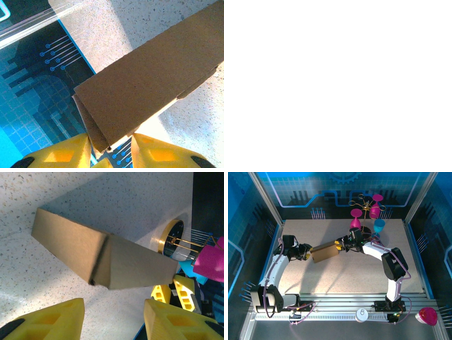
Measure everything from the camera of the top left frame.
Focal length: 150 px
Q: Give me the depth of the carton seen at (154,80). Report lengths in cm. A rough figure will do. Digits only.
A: 9
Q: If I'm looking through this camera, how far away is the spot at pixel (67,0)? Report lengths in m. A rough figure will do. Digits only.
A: 0.39
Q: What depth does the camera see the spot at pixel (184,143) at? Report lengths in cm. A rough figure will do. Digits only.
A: 32
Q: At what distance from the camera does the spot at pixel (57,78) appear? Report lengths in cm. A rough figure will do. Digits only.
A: 63
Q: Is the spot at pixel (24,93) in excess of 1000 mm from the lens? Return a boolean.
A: false
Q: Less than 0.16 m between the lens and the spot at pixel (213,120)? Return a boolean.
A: false
